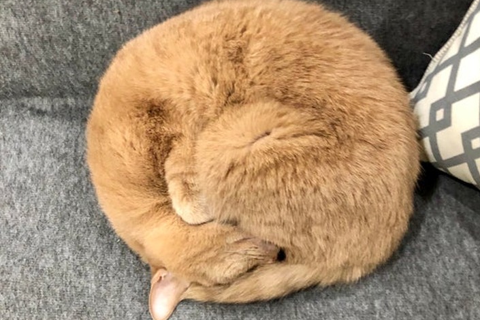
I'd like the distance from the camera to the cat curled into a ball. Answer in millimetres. 707 mm.
